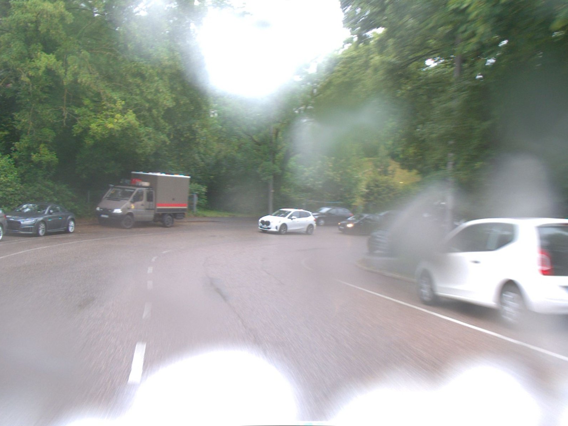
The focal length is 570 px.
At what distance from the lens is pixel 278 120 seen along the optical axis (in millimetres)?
42396

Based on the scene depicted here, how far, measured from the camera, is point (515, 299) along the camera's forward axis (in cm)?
778

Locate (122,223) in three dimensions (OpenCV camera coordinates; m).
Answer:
(-9.48, 0.59, 33.70)

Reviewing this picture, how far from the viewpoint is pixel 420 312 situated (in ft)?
29.2

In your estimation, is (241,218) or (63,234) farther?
(241,218)

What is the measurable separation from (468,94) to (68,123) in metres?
26.0

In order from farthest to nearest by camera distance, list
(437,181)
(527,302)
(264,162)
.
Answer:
(264,162), (437,181), (527,302)

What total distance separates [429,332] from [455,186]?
33.3ft

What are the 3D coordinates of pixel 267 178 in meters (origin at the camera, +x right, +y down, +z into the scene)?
(-1.23, -2.56, 43.93)

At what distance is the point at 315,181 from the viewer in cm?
5575

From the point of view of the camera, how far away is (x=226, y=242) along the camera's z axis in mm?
26416

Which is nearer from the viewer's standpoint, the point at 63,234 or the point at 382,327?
the point at 382,327

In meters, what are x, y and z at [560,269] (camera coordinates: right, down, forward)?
(3.37, 0.65, 6.97)

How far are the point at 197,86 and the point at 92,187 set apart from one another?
9.09 metres

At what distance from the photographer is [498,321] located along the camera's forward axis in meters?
8.20

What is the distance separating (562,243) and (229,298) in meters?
5.45

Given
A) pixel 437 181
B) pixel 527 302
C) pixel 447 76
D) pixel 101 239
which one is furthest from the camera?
pixel 101 239

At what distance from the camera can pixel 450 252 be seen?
9.43 meters

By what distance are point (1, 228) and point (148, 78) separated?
13.7 meters

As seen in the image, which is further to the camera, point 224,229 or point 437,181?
point 224,229

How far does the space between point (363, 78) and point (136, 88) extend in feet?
47.1

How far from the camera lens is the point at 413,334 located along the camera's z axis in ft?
23.7

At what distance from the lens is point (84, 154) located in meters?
31.5
